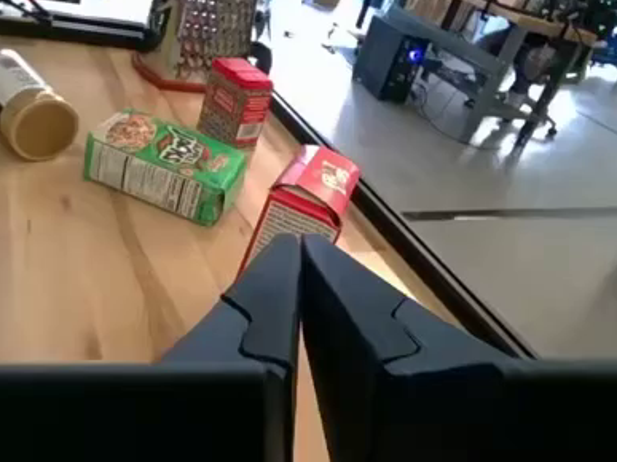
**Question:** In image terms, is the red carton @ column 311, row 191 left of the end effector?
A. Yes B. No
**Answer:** B

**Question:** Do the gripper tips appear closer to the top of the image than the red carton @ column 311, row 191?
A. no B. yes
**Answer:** A

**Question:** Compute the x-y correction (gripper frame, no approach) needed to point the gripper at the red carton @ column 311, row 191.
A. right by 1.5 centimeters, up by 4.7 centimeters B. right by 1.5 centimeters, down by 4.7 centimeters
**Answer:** B

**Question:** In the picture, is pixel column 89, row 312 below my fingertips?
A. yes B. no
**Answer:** A

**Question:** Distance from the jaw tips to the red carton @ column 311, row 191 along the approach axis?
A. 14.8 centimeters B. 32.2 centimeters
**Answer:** A

